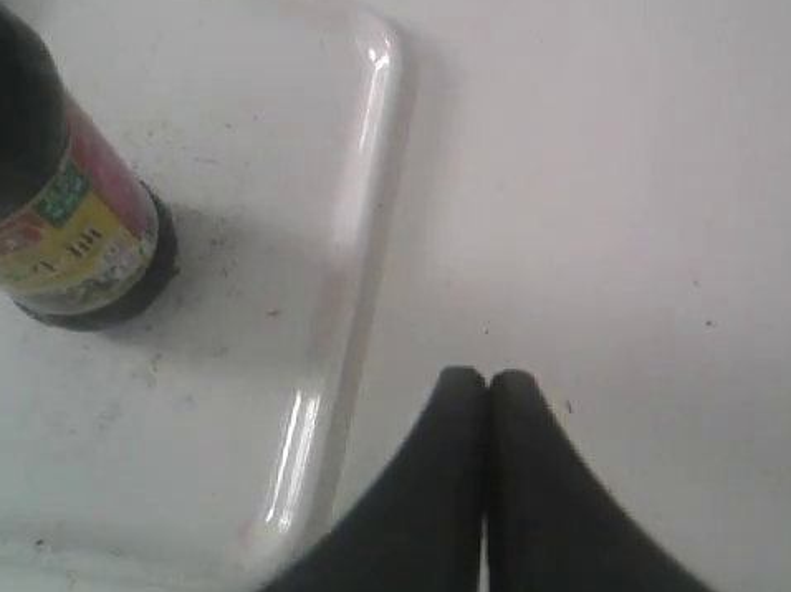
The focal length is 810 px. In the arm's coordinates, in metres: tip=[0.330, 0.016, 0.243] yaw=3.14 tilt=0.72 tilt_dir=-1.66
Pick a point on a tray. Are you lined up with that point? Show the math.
Tray: at (149, 452)
Where the gripper would land if lowered straight down: (429, 494)
Offset right in the image ~ -0.115 m
Offset up in the image ~ 0.016 m
Image right, in the arm's axes = (cos(yaw), sin(yaw)) = (cos(3.14), sin(3.14)) = (-1.000, 0.002)
Image up, in the arm's axes = (-sin(yaw), cos(yaw)) = (-0.002, -1.000)
Move = offset right * image right + offset up * image up = -0.115 * (-1.000, 0.002) + 0.016 * (-0.002, -1.000) = (0.115, -0.016) m
Goal = tip + move = (0.330, 0.016) + (0.115, -0.016) = (0.445, 0.000) m
Distance to move = sqrt(0.115**2 + (-0.016)**2) = 0.116 m
Lined up (within 0.02 m)? 0.116 >= 0.02, so no
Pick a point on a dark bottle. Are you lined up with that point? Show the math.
Dark bottle: at (65, 230)
Where the gripper would land if lowered straight down: (429, 494)
Offset right in the image ~ -0.118 m
Offset up in the image ~ 0.072 m
Image right, in the arm's axes = (cos(yaw), sin(yaw)) = (cos(3.14), sin(3.14)) = (-1.000, 0.002)
Image up, in the arm's axes = (-sin(yaw), cos(yaw)) = (-0.002, -1.000)
Move = offset right * image right + offset up * image up = -0.118 * (-1.000, 0.002) + 0.072 * (-0.002, -1.000) = (0.118, -0.072) m
Goal = tip + move = (0.330, 0.016) + (0.118, -0.072) = (0.448, -0.056) m
Distance to move = sqrt(0.118**2 + (-0.072)**2) = 0.138 m
Lined up (within 0.02 m)? 0.138 >= 0.02, so no
